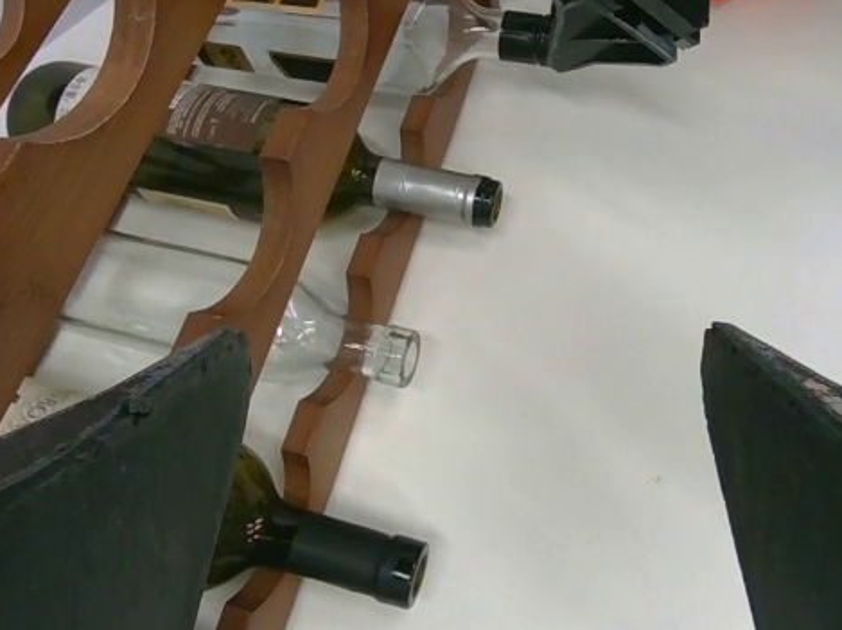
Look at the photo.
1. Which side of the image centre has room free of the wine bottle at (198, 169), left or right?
Right
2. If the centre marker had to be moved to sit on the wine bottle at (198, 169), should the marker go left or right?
Left
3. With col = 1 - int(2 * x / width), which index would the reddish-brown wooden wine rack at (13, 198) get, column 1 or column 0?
Column 1
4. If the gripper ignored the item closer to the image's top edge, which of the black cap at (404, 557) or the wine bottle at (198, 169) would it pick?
The black cap
